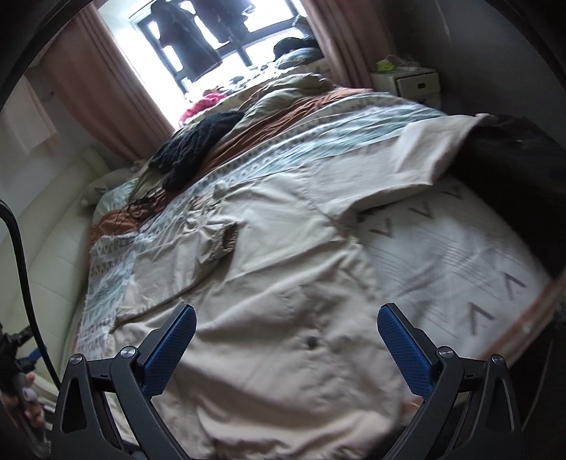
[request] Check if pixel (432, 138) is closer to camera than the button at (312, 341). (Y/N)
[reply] N
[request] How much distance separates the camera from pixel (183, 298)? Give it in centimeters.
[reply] 41.4 centimeters
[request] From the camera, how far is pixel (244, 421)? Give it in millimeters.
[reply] 201 millimeters
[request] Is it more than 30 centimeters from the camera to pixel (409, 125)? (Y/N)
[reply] Y
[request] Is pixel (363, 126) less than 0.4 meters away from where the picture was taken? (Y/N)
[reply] N
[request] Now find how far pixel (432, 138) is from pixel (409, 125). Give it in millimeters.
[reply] 130 millimeters
